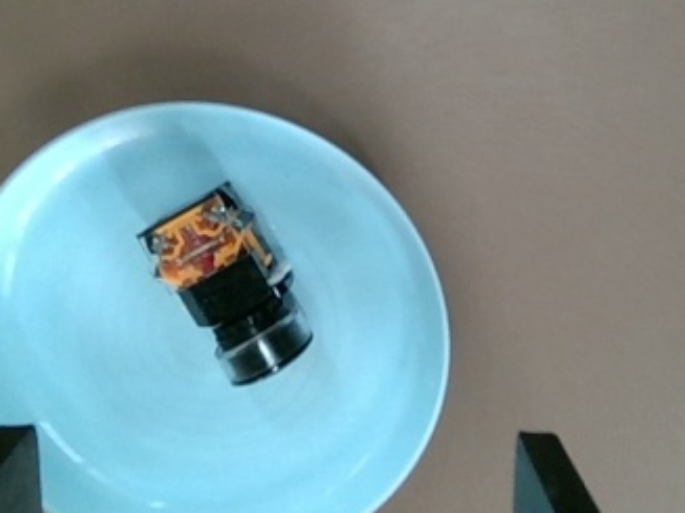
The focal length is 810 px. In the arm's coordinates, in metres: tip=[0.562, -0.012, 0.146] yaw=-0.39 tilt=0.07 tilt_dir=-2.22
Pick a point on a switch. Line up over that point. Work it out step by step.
Switch: pixel (227, 279)
Going straight down, the gripper lands at: (312, 246)
Error right in the image ≈ -0.027 m
Error up in the image ≈ -0.002 m
Image right, in the arm's axes = (cos(yaw), sin(yaw)) = (cos(-0.39), sin(-0.39)) = (0.925, -0.380)
Image up, in the arm's axes = (-sin(yaw), cos(yaw)) = (0.380, 0.925)
Move = error right · image right + error up · image up = -0.027 · (0.925, -0.380) + (-0.002) · (0.380, 0.925) = (-0.026, 0.008) m
Target = tip + move = (0.562, -0.012) + (-0.026, 0.008) = (0.536, -0.004) m
Distance to move = √((-0.026)² + 0.008²) = 0.027 m
Lined up before moving (within 0.02 m)? 0.027 ≥ 0.02, so no
